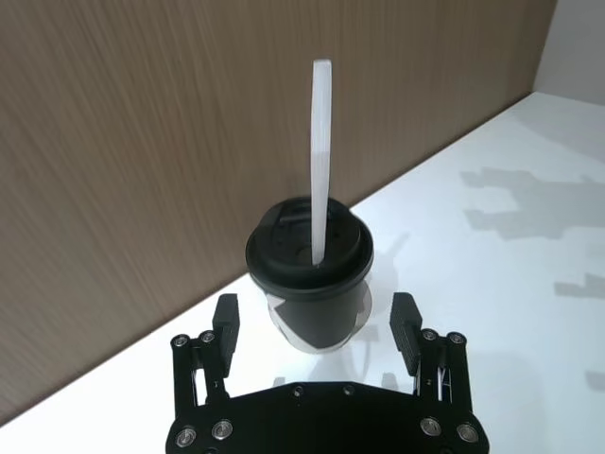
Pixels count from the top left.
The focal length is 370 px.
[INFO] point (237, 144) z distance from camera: 30.7 cm
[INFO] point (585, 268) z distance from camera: 35.3 cm
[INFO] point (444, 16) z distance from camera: 39.4 cm
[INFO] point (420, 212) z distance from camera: 43.7 cm
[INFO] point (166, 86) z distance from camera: 25.0 cm
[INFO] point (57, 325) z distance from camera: 27.8 cm
